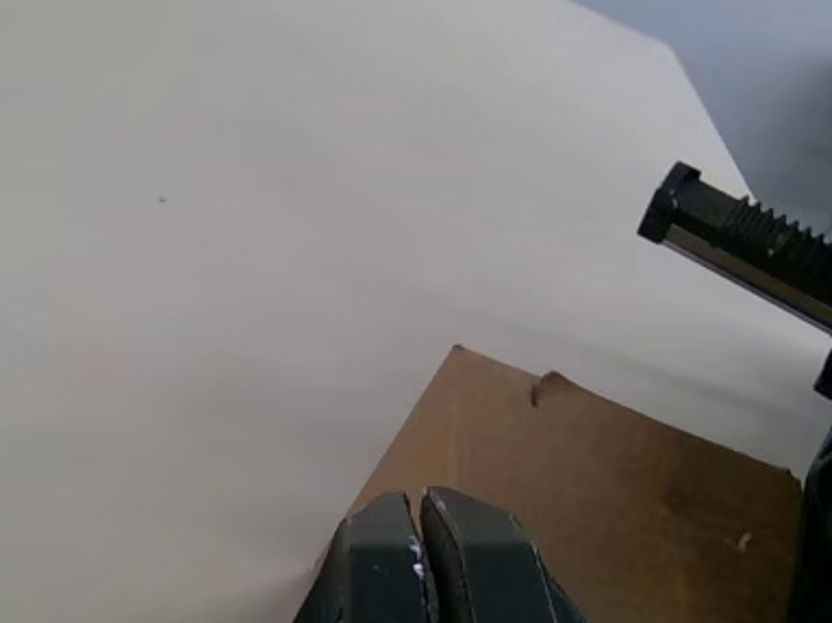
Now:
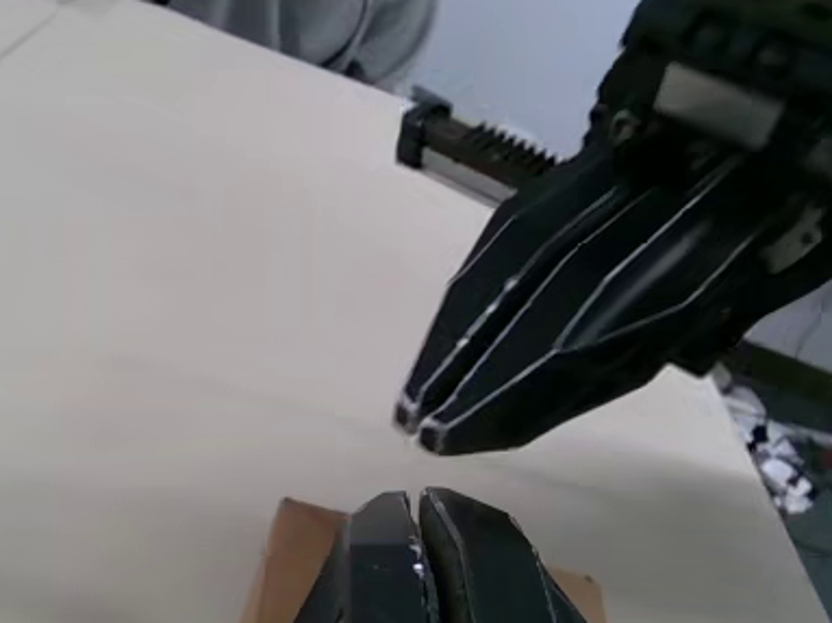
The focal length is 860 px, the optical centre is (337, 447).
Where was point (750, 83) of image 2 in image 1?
moved
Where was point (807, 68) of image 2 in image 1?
moved
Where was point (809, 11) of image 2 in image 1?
out of view
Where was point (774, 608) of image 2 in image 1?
out of view
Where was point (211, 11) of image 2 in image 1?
out of view
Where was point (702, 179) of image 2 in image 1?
moved
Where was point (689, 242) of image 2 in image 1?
moved
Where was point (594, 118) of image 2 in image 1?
moved
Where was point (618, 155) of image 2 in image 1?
moved
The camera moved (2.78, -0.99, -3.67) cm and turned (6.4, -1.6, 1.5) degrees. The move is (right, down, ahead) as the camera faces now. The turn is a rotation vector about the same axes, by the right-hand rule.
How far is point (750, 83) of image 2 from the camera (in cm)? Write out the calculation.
In image 1: it moved, so can't triangulate
Estimated depth ≈ 12.5 cm
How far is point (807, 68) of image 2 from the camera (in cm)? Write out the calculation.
In image 1: it moved, so can't triangulate
Estimated depth ≈ 12.2 cm
